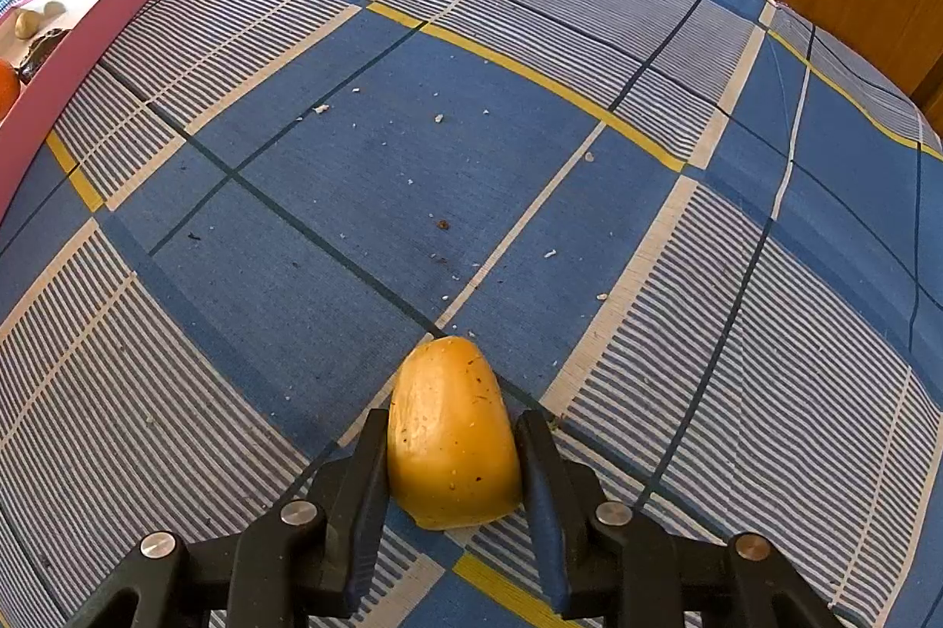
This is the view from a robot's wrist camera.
From the image, the width of the yellow fruit near (x=454, y=466) is estimated at 28 millimeters.
Taking its longest dimension, the yellow fruit near (x=454, y=466) measures about 45 millimeters.
The depth of the yellow fruit near (x=454, y=466) is 97 millimeters.
